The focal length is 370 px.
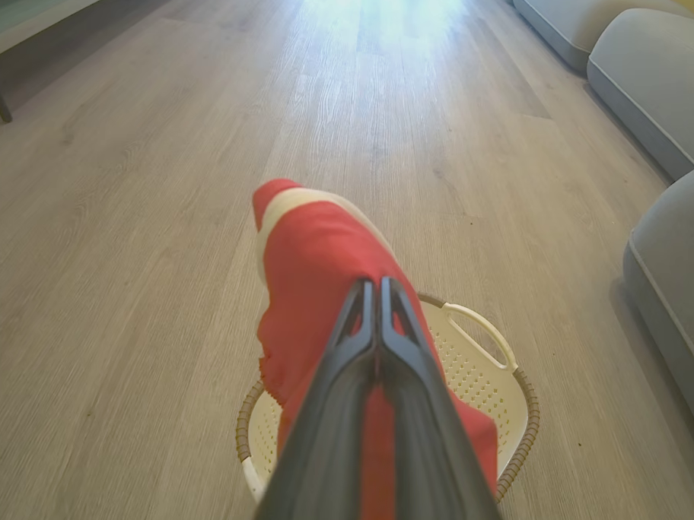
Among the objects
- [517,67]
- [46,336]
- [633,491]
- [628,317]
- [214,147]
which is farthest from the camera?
[517,67]

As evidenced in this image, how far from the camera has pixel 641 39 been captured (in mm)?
1177

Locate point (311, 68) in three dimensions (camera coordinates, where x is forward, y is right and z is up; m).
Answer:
(1.264, -0.124, 0.664)

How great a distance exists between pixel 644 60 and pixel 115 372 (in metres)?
1.730

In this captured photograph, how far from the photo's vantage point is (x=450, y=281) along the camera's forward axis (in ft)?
2.321

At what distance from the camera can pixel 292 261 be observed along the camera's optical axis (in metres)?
0.124

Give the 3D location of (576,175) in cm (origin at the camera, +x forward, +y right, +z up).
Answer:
(101.5, 67.4, 25.0)

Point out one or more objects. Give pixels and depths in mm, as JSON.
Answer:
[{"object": "basket", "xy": [489, 375], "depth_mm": 462}, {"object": "red clothing", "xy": [316, 277], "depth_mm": 116}]

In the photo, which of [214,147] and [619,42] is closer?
[214,147]

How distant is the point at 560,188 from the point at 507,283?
43.8 centimetres

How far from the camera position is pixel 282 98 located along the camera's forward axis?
109.5 centimetres

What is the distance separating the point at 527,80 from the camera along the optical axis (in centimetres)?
146.6

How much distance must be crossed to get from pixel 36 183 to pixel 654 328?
1.193 m

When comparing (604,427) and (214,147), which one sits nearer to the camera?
(604,427)

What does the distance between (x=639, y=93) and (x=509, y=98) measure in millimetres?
450

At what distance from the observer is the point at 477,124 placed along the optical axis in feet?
3.776

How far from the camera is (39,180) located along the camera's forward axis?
30.44 inches

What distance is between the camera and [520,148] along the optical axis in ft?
3.536
